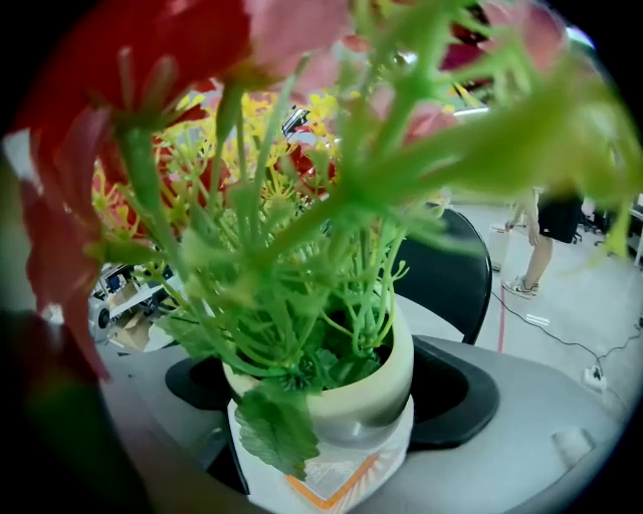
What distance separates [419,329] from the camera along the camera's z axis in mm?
201

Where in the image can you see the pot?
[352,402]

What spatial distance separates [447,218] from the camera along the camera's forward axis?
0.652 ft

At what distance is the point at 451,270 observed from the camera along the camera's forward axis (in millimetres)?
190

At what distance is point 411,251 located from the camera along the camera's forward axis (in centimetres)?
24.7

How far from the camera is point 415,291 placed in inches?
9.47

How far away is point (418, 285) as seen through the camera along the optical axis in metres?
0.236

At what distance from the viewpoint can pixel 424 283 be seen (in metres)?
0.227

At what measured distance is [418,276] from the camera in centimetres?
23.7
